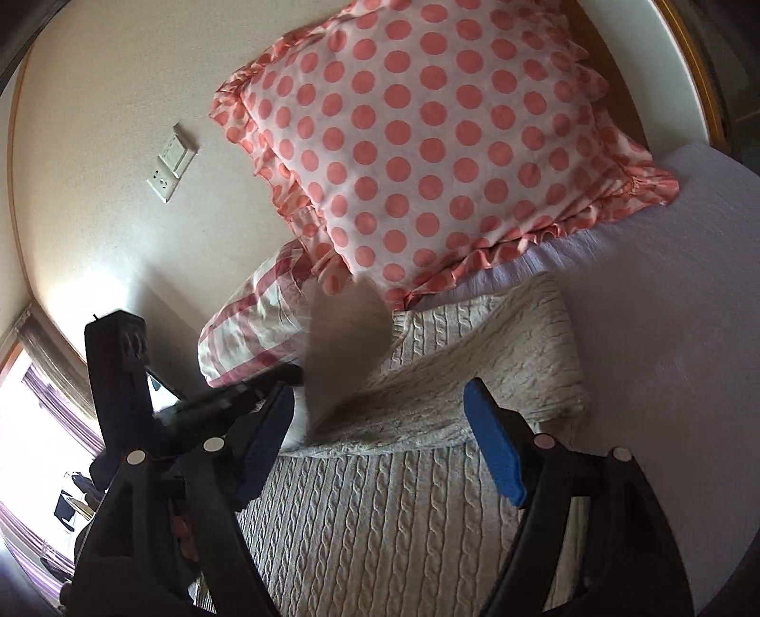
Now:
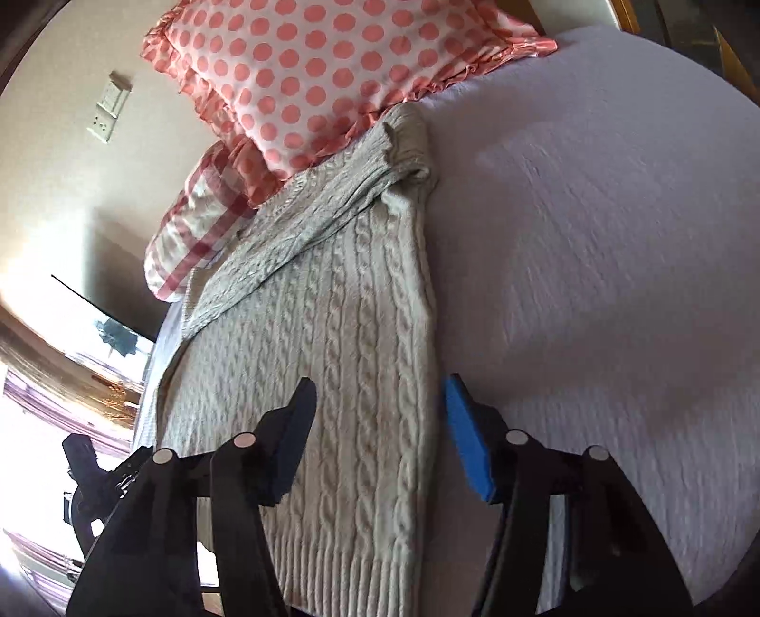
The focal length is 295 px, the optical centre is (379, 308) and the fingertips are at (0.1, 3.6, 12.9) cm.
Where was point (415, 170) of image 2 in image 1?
[571, 406]
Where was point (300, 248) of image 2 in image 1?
[417, 447]
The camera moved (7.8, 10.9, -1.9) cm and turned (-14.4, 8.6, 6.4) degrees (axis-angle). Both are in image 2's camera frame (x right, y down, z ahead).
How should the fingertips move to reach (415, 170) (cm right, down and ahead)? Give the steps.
In image 1: (571, 406)
Lens distortion: too large to triangulate
Estimated depth ≈ 19.6 cm
Right of the camera ≈ 2.6 cm
Down from the camera ≈ -10.0 cm
Offset = (right, down, depth) − fingertips = (2.6, -10.0, 19.6) − (0.1, 3.6, 12.9) = (2.5, -13.6, 6.7) cm
Would closing now pinch that exact spot? no
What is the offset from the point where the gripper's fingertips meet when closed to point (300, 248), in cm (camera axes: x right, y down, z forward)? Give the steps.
In image 1: (417, 447)
Lens distortion: too large to triangulate
Estimated depth ≈ 26.2 cm
Right of the camera ≈ -7.3 cm
Down from the camera ≈ -5.5 cm
Offset = (right, down, depth) − fingertips = (-7.3, -5.5, 26.2) − (0.1, 3.6, 12.9) = (-7.4, -9.1, 13.3) cm
Would closing now pinch that exact spot? no
